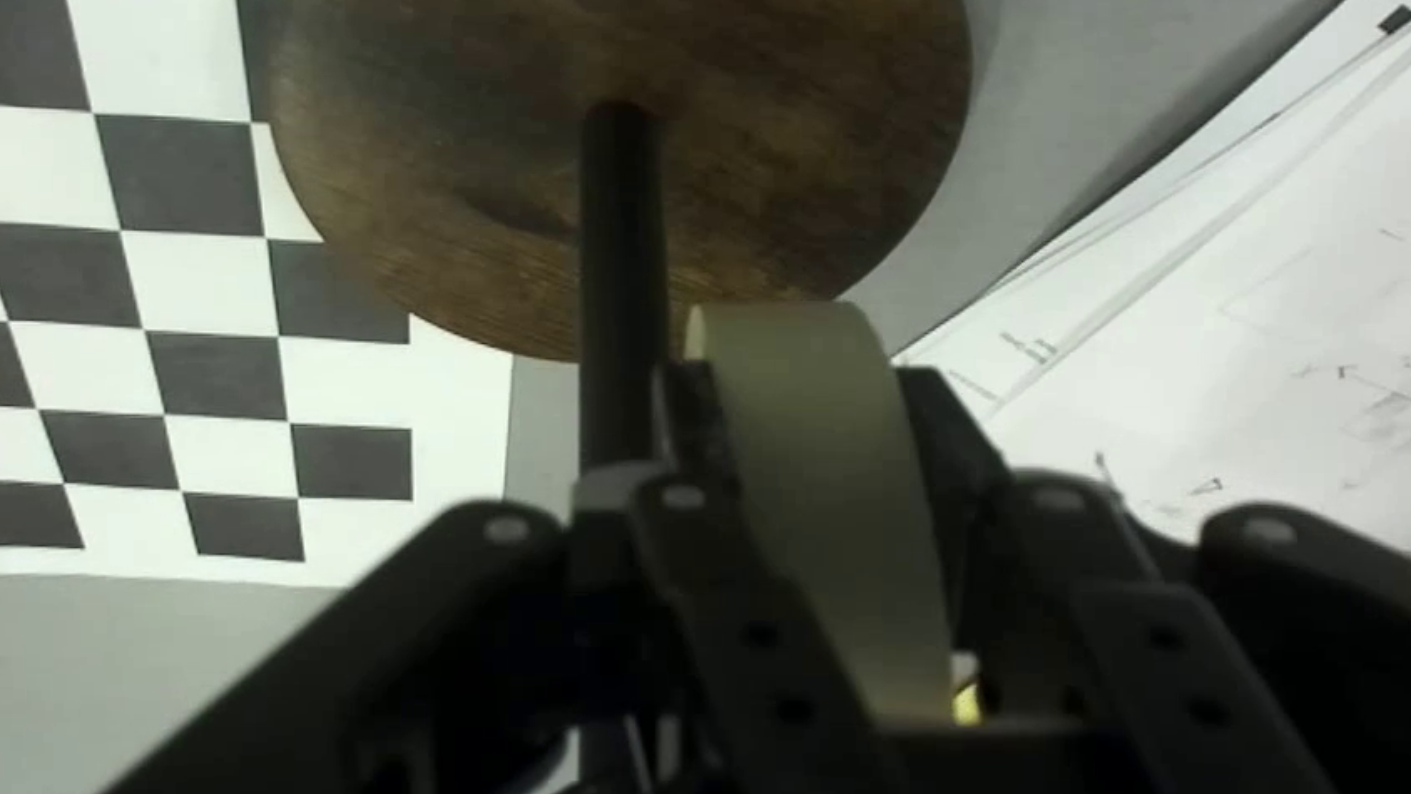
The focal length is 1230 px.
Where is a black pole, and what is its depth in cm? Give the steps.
Location: (617, 166)
Edge pixels: (580, 286), (666, 286)
Apparent size = 666 - 580 = 86 px
Physical size: about 1.8 cm
Distance = focal length * physical size / apparent size = 1230 * 1.8 / 86 = 25.7 cm
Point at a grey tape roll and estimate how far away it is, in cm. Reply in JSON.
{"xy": [818, 430], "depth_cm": 16.4}
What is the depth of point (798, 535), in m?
0.154
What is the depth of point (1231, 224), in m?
0.330
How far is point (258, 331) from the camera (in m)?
0.374
